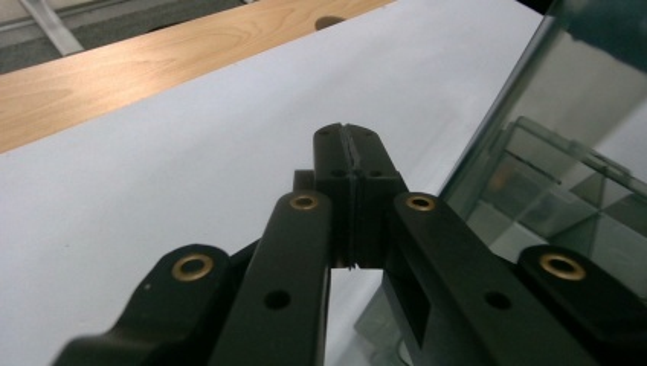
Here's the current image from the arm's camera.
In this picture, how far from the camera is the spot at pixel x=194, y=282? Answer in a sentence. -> Relative to the camera, the spot at pixel x=194, y=282 sits at a depth of 6.0 cm.
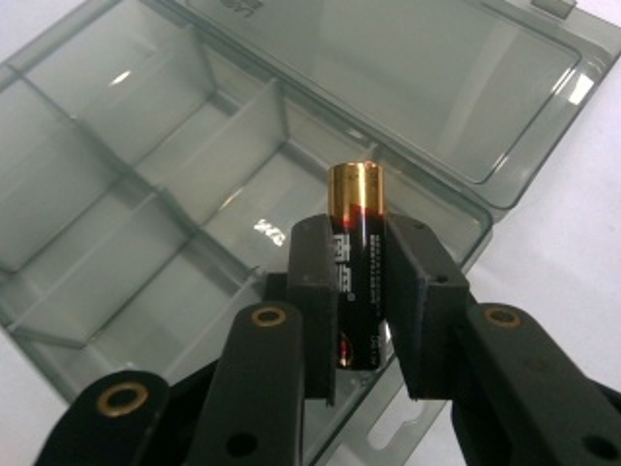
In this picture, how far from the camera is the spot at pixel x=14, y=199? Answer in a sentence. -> Relative to the camera, the spot at pixel x=14, y=199 sits at a depth of 16.4 cm.
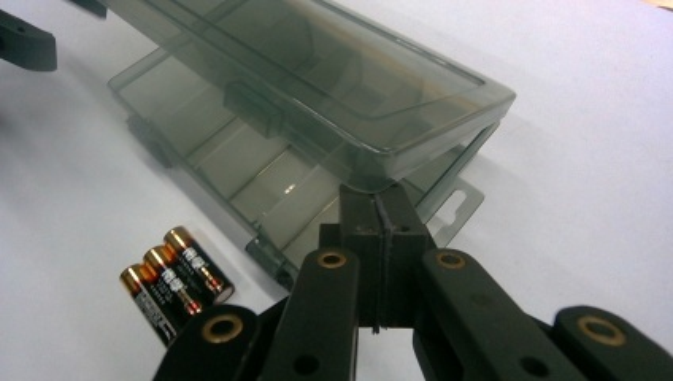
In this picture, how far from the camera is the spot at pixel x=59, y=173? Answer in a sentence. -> Relative to the camera, the spot at pixel x=59, y=173 sits at a depth of 23.6 cm.
